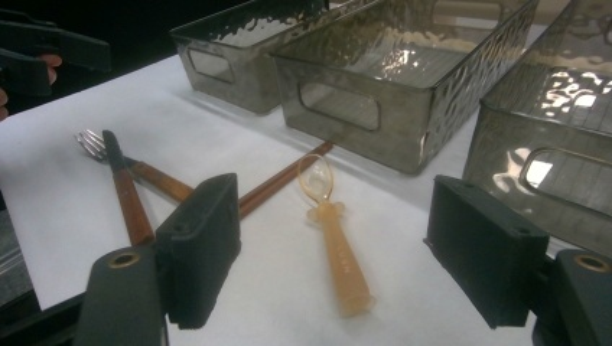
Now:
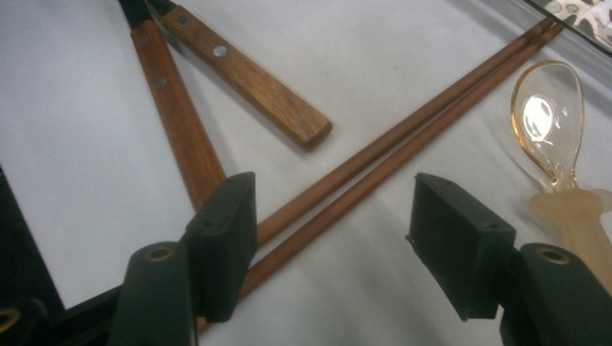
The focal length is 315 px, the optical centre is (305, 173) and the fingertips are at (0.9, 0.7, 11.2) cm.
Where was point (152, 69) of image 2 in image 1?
[120, 187]
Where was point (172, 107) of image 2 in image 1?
[128, 203]
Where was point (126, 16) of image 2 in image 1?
[112, 170]
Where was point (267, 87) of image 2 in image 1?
[180, 188]
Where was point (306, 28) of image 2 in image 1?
[208, 163]
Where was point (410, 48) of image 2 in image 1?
[259, 163]
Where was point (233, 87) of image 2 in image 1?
[162, 191]
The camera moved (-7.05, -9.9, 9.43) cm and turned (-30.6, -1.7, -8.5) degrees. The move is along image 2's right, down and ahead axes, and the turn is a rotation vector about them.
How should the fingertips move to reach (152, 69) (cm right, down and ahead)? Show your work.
In image 1: (120, 187)
Lens distortion: small
Corrected for the turn = (120, 187) rotated by (30.6, 1.7, 8.5) degrees = (118, -26)
Parallax in y = -26 - 69 = -95 px
Pixels from centre = -26 - 173 = -199 px
Depth = (focal length · move down - pixels from centre · move ahead) / parallax = (315 · (-9.9) - (-199) · 9.43) / (-95) = (-3118.5 - (-1876.57)) / (-95) = -1241.93 / (-95) = 13.1 cm
Right of the camera = (x - centre x) · depth / focal length = (152 - 305) · 13.1 / 315 = -6.4 cm
Down from the camera = (y - centre y) · depth / focal length = (69 - 173) · 13.1 / 315 = -4.3 cm
From the fingertips = (right, down, depth) - fingertips = (-6.4, -4.3, 13.1) - (0.9, 0.7, 11.2) = (-7.3, -5.0, 1.9) cm
Would closing now pinch that exact spot? no
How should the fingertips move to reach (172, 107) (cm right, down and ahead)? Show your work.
In image 1: (128, 203)
Lens distortion: small
Corrected for the turn = (128, 203) rotated by (30.6, 1.7, 8.5) degrees = (130, -4)
Parallax in y = -4 - 107 = -111 px
Pixels from centre = -4 - 173 = -177 px
Depth = (focal length · move down - pixels from centre · move ahead) / parallax = (315 · (-9.9) - (-177) · 9.43) / (-111) = (-3118.5 - (-1669.11)) / (-111) = -1449.39 / (-111) = 13.1 cm
Right of the camera = (x - centre x) · depth / focal length = (172 - 305) · 13.1 / 315 = -5.5 cm
Down from the camera = (y - centre y) · depth / focal length = (107 - 173) · 13.1 / 315 = -2.7 cm
From the fingertips = (right, down, depth) - fingertips = (-5.5, -2.7, 13.1) - (0.9, 0.7, 11.2) = (-6.4, -3.4, 1.9) cm
Would closing now pinch that exact spot? no
